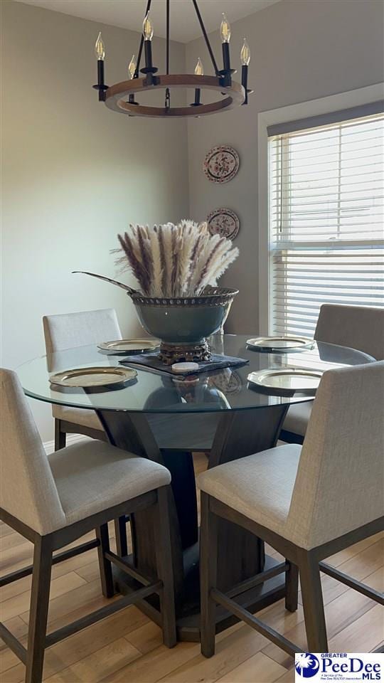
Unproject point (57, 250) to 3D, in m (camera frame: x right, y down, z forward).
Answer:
(-0.82, -0.55, 3.51)

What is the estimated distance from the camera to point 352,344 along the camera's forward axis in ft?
9.23

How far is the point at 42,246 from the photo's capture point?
3.44m

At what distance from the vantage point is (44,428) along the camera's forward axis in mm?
3555

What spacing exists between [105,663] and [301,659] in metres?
0.70

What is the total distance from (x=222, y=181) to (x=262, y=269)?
0.68 metres

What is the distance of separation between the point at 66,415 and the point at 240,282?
168 cm

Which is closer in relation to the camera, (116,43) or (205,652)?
(205,652)

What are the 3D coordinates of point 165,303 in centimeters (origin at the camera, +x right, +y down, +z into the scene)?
(-9, -13, 203)

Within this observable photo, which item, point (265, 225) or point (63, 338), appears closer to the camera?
point (63, 338)

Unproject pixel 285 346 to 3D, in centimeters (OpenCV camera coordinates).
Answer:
(39, 2, 242)

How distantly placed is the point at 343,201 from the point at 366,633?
215 cm

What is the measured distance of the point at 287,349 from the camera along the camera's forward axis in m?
2.40

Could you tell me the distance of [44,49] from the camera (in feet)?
10.8

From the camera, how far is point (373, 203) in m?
3.03

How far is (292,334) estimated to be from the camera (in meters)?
3.61

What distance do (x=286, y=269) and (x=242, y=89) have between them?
1.73 meters

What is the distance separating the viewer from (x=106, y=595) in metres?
2.23

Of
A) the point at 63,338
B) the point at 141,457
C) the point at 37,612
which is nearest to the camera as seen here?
the point at 37,612

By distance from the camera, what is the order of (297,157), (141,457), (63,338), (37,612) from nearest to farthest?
(37,612) → (141,457) → (63,338) → (297,157)

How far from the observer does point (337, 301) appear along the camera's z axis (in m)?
3.29

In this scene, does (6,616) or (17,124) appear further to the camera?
(17,124)

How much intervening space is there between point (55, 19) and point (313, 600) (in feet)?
10.9
